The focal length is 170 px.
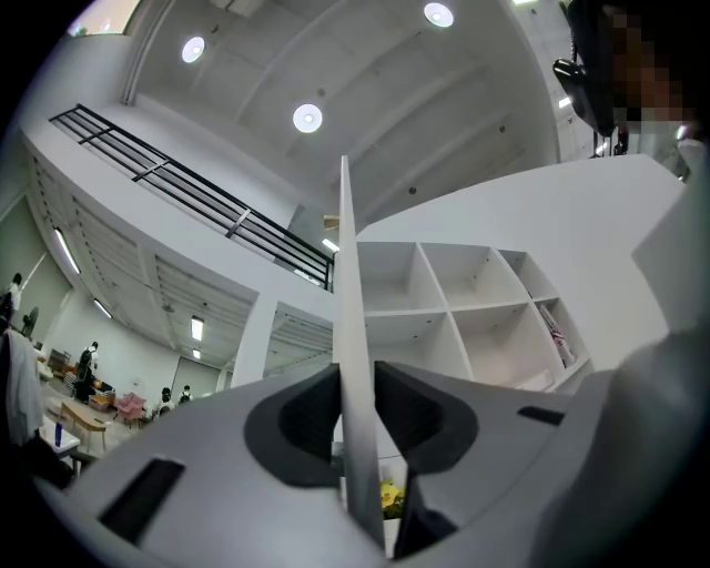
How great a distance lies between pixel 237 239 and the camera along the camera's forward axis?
1.88 m

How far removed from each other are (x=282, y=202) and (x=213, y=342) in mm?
3511

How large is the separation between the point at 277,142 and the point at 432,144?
3601mm

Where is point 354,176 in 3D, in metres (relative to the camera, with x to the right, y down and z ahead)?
(-0.036, -2.718, 3.846)

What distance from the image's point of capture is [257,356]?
50.12 inches

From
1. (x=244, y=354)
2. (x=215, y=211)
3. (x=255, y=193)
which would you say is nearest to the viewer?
(x=244, y=354)

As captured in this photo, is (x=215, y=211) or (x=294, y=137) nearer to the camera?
(x=215, y=211)

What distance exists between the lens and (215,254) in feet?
4.45

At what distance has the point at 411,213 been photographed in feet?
6.58

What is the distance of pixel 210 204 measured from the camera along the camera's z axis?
1641 millimetres

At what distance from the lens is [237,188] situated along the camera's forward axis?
2.30 metres

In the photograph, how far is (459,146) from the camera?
317.8cm

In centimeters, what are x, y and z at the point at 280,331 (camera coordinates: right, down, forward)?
(-120.0, 75.7, 247.4)

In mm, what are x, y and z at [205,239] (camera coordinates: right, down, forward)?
(-1502, -447, 1319)

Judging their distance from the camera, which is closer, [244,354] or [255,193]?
[244,354]

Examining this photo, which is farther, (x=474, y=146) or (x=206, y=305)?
(x=474, y=146)

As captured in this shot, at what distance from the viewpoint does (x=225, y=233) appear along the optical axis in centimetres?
175.2

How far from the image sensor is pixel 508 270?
58.2cm

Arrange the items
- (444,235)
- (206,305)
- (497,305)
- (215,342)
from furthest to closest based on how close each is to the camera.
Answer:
(215,342) → (206,305) → (444,235) → (497,305)

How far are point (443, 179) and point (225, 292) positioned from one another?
5464 mm

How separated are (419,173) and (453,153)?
106.6 centimetres

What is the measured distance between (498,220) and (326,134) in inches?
149.79

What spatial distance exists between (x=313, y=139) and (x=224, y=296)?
3632 millimetres
